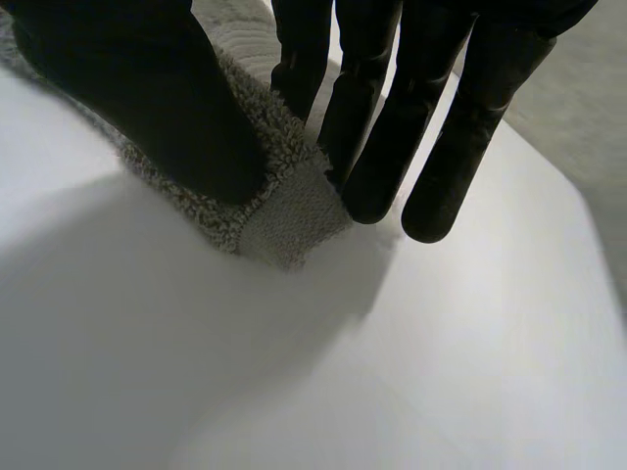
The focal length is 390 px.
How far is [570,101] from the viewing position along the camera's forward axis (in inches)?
20.34

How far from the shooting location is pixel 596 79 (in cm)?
49.5

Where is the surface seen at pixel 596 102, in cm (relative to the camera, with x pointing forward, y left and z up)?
(50.5, -37.8, 17.1)

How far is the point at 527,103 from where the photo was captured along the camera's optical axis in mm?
540

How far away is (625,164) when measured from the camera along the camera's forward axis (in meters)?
0.519

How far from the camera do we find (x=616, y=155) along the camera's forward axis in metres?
0.520

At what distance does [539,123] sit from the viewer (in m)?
0.544

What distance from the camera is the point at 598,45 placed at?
0.480m

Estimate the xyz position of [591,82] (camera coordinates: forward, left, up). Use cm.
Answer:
(49.8, -36.7, 19.5)

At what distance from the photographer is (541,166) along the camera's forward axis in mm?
527

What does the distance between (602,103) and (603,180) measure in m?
0.108

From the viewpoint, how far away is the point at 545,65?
51.1 cm

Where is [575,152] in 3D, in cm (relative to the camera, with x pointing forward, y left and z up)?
(54.0, -37.5, 11.2)
